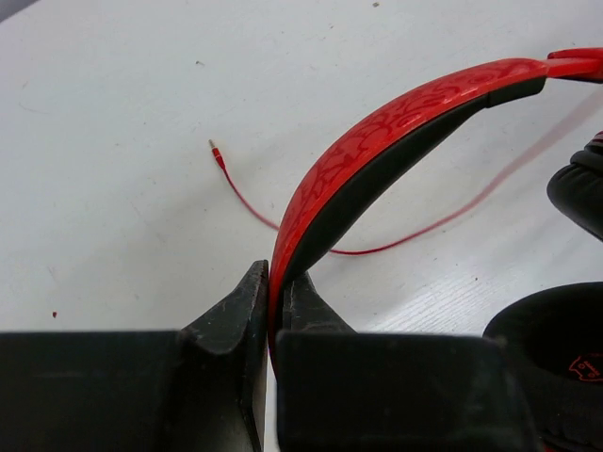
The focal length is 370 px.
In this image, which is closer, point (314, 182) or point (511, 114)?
point (314, 182)

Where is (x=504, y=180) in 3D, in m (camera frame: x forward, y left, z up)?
(0.380, -0.218, 0.051)

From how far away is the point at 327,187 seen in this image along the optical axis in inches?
3.95

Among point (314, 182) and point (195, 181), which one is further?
point (195, 181)

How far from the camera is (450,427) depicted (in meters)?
0.03

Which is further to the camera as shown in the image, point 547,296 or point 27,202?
point 27,202

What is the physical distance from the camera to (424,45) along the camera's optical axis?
0.40 m

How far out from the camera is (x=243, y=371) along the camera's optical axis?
0.227 feet

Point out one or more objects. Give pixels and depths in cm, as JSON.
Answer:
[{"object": "red headband", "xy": [396, 122], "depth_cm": 9.8}]

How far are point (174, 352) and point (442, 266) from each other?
1.215 feet

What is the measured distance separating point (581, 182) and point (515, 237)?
281mm

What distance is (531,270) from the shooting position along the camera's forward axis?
369 millimetres

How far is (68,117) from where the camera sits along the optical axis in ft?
1.32

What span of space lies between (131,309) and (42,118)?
9.19 inches

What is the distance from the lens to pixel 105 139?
39.8 cm

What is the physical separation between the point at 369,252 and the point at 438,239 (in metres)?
0.07

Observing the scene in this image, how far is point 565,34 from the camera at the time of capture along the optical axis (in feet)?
1.30

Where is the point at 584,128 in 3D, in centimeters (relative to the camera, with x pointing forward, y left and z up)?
(38.3, -30.4, 10.6)
